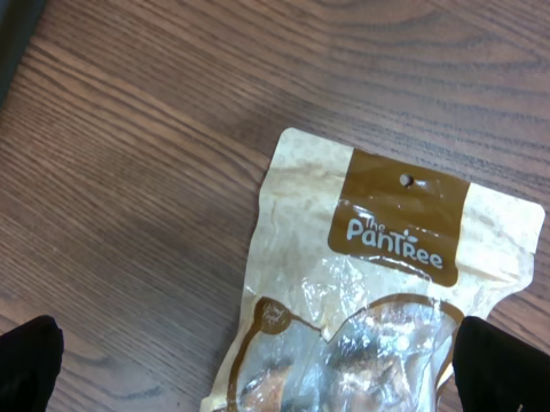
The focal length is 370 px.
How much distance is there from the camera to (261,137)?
0.749 ft

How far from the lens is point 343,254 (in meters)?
0.201

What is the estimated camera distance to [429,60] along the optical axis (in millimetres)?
223

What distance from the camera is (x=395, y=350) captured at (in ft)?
0.669

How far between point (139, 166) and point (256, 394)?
155 millimetres

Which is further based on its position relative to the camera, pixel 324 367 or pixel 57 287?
pixel 57 287

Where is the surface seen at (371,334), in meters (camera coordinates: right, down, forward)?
(0.052, 0.069, 0.203)

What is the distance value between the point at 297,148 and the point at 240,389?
145mm

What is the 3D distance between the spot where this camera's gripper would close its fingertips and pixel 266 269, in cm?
12.3

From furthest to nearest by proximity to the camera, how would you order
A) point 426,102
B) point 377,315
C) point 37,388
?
point 426,102, point 377,315, point 37,388

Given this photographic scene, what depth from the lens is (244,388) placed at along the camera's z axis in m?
0.212

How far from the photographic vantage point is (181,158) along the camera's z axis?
0.231 meters

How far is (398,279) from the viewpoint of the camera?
0.651 ft

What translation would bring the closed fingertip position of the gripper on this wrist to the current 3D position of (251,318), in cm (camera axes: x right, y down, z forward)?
(-0.7, 3.3, 12.7)

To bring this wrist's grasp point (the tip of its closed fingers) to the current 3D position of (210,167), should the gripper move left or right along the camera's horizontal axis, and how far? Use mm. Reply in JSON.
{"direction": "left", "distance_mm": 34}

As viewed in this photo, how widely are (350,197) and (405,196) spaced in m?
0.032

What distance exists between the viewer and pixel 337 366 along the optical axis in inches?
8.13

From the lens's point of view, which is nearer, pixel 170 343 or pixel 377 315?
pixel 377 315

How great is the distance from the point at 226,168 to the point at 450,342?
167 millimetres

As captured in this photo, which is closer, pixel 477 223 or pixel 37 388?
pixel 37 388

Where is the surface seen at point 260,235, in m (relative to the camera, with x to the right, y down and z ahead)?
(-0.009, 0.017, 0.221)

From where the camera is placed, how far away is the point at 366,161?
0.223m

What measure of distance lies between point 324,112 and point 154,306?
0.530ft

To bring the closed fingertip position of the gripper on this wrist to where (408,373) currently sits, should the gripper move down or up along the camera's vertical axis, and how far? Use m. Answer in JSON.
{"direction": "down", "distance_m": 0.058}

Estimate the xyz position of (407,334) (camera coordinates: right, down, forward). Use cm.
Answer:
(7.0, 6.9, 20.2)

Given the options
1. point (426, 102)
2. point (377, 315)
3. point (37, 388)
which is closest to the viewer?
point (37, 388)

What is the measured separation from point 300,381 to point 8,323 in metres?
0.199
